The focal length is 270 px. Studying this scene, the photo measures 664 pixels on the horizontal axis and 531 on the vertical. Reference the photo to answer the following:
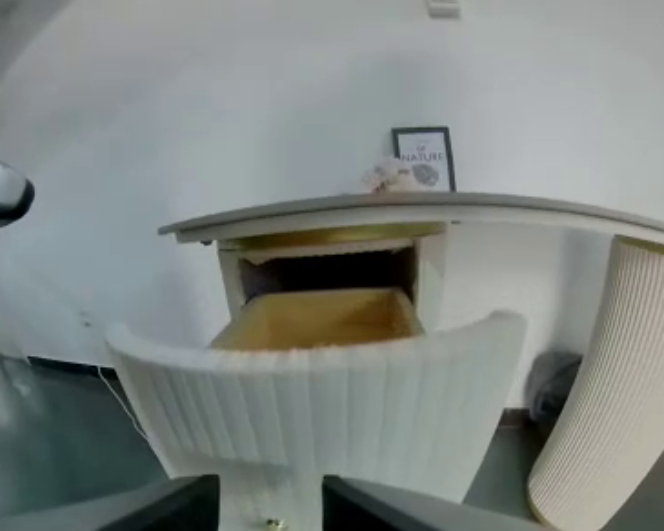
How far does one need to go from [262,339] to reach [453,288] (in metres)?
0.65

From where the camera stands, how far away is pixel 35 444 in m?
0.62

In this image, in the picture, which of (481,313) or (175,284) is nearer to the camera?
(481,313)

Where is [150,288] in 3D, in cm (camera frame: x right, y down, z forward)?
(-74.6, 6.2, 98.2)

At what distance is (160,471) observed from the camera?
0.65 m

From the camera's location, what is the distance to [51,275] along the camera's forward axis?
3.457 ft

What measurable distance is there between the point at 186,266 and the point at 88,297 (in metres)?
0.69

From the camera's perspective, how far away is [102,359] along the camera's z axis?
3.683ft

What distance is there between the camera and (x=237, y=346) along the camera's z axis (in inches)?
10.09

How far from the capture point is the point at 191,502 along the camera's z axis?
55 mm

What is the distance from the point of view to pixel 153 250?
943 mm

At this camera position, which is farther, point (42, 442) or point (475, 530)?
point (42, 442)

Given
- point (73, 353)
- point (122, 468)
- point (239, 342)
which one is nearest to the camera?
point (239, 342)

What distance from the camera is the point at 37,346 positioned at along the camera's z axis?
1.22m

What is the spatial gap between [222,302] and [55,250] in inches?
41.48

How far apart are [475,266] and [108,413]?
163.0 cm

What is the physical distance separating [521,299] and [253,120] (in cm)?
95.6

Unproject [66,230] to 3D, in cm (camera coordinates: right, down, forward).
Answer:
(-124.9, -26.3, 98.0)

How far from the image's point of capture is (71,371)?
3.906 ft

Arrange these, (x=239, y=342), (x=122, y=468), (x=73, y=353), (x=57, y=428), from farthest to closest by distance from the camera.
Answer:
1. (x=73, y=353)
2. (x=57, y=428)
3. (x=122, y=468)
4. (x=239, y=342)

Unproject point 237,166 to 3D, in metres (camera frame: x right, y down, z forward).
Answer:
(-0.285, -0.326, 0.849)

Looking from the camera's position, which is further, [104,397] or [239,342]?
[104,397]

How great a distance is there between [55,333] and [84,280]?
0.63 meters
